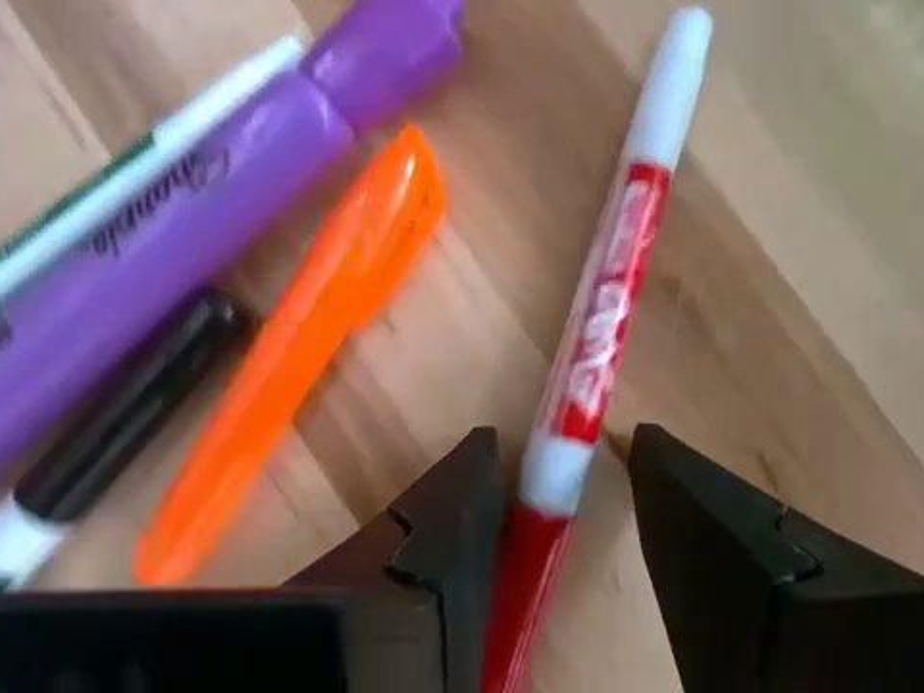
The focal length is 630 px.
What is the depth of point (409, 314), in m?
0.108
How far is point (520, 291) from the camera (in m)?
0.108
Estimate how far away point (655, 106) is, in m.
0.104
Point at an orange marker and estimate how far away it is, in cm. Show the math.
Location: (299, 347)
Edges: (139, 580), (434, 152)
Apparent size = √((434 − 139)² + (580 − 152)²) = 520 px
Physical size ≈ 8.4 cm
Depth = focal length × physical size / apparent size = 630 × 8.4 / 520 = 10.2 cm
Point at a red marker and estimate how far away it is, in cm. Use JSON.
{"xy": [588, 366], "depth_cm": 9.9}
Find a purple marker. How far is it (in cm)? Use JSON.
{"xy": [176, 231], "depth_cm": 9.8}
